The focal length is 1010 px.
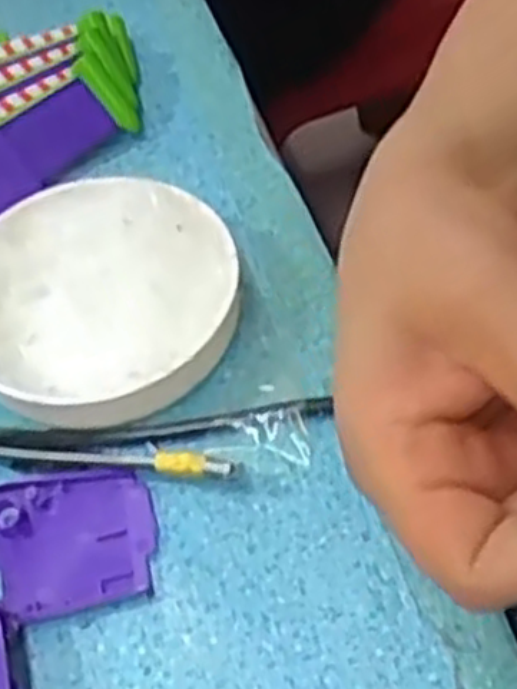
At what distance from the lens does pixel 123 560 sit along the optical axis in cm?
33.5

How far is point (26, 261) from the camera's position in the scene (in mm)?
401

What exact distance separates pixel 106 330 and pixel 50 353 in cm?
2.7

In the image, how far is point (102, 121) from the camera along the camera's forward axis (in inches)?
17.63

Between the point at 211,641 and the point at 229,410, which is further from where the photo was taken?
the point at 229,410

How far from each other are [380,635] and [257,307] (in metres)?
0.138

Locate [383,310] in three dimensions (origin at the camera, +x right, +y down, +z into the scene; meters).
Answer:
(0.029, -0.008, 0.236)

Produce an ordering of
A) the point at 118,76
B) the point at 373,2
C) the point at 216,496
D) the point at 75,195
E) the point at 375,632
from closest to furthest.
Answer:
the point at 375,632
the point at 216,496
the point at 75,195
the point at 118,76
the point at 373,2

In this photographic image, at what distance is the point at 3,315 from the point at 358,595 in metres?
0.173

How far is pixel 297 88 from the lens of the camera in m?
0.888

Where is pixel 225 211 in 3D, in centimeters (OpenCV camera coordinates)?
(-1.4, -5.6, 42.9)

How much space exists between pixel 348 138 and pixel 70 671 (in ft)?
3.796

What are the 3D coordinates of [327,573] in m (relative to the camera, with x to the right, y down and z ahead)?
(0.023, 0.076, 0.329)

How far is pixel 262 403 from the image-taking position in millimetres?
362

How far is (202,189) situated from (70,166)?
59 millimetres

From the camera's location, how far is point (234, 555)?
0.336 m

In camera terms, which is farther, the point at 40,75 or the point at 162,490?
the point at 40,75

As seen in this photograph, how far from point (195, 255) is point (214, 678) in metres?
0.155

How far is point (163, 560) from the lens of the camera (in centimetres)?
33.7

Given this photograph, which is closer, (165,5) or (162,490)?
(162,490)

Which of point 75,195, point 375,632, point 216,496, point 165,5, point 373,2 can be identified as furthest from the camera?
point 373,2

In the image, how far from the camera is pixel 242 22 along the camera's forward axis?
2.596ft

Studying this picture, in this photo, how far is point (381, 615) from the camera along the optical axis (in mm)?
319
